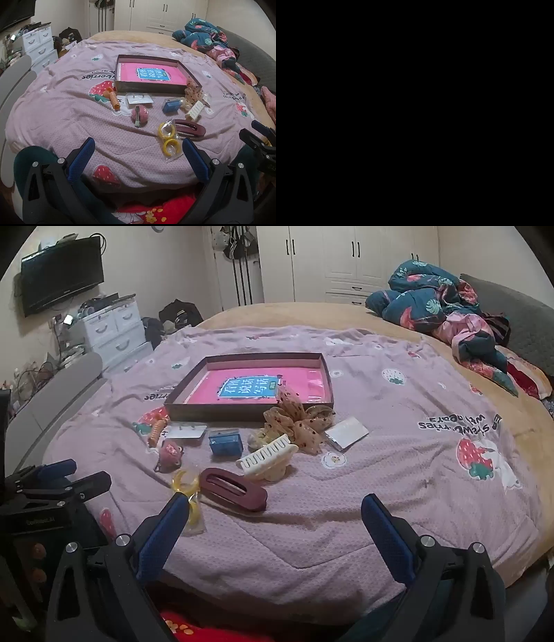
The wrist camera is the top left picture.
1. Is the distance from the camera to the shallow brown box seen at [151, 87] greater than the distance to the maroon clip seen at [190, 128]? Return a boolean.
true
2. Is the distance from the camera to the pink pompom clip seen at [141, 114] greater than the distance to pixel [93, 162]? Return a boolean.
true
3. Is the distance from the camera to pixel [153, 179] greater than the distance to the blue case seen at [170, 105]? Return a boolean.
false
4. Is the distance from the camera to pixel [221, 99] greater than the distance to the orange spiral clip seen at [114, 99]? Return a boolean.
true
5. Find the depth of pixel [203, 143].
approximately 21.9 centimetres
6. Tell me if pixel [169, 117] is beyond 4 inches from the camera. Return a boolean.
true
